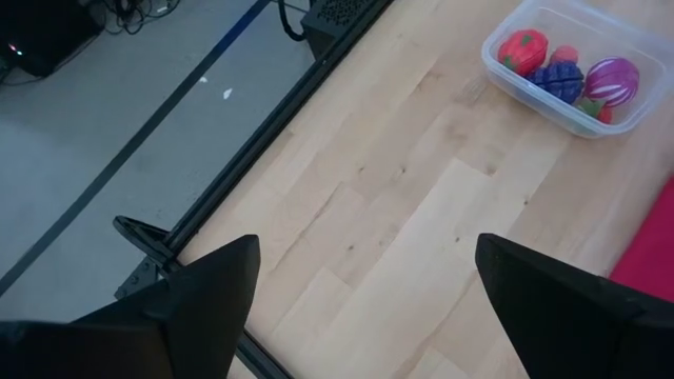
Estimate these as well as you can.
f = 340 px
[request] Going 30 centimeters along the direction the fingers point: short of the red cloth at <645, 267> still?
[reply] nope
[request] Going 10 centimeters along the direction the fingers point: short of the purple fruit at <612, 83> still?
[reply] yep
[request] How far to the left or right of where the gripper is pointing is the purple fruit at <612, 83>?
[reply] Looks like 271 millimeters to the right.
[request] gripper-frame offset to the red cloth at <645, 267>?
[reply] Move 285 millimeters to the right, 124 millimeters down and 187 millimeters forward.
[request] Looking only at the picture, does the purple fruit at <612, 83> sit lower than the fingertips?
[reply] Nope.
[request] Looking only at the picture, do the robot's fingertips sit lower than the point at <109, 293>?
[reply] Nope.
